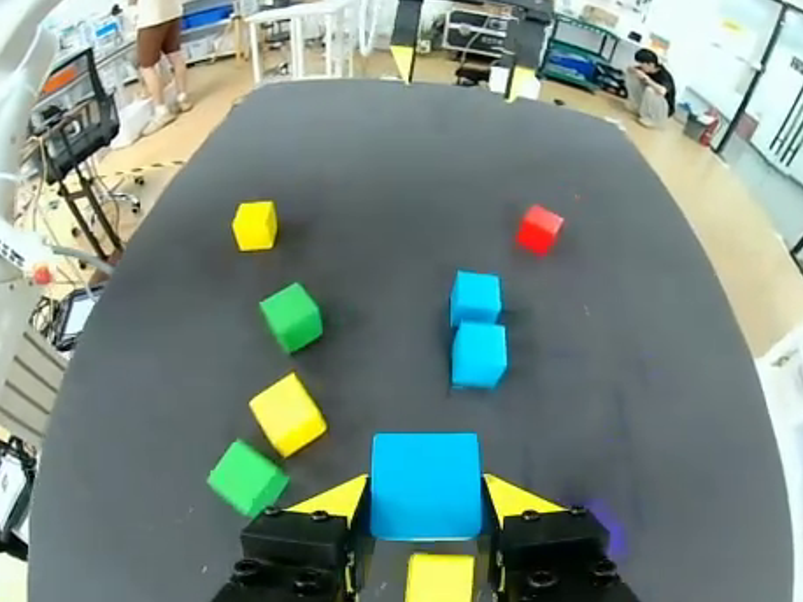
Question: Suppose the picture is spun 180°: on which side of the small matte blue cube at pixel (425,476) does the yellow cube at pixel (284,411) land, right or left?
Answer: Right.

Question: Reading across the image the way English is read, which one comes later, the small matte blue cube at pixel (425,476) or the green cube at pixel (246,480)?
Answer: The small matte blue cube.

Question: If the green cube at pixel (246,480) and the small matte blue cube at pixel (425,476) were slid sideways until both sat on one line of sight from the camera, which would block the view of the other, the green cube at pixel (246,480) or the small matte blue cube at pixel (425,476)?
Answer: The small matte blue cube.

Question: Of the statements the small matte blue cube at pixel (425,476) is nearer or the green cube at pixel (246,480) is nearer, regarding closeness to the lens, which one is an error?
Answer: The green cube is nearer.

